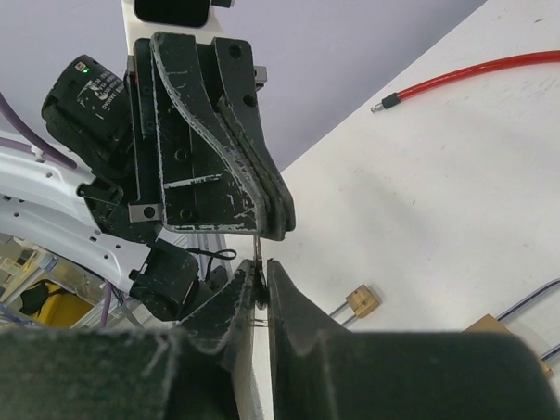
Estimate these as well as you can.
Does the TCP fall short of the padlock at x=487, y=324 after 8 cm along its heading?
No
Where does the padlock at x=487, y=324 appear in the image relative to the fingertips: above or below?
Below
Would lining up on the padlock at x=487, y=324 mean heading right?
Yes
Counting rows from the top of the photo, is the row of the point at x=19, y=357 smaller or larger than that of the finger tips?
Larger
